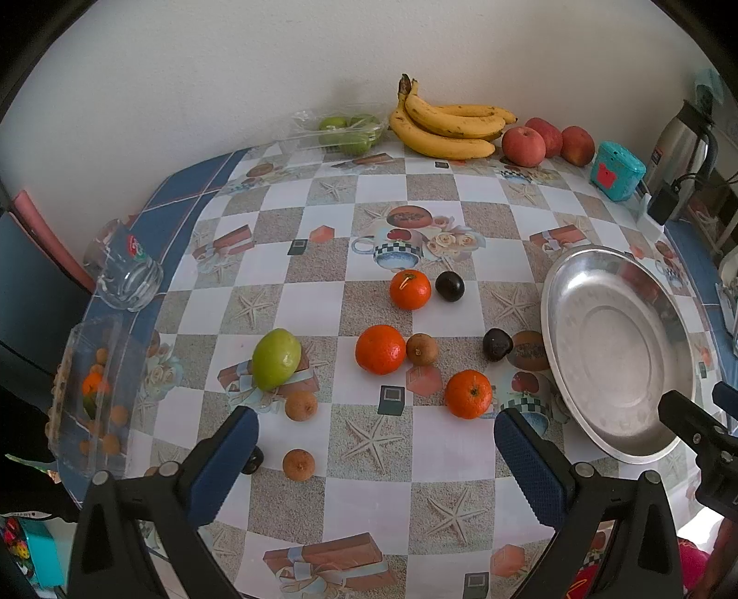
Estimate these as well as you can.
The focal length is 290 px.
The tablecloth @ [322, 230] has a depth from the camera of 33.5 cm.
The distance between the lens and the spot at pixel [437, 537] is 15.3 cm.
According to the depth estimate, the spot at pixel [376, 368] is 21.3 cm from the camera.
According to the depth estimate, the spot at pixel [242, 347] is 26.2 cm from the camera.
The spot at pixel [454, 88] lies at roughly 40.5 cm from the camera.
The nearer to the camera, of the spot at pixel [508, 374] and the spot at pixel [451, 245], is the spot at pixel [508, 374].
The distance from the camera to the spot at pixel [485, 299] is 26.1 cm.
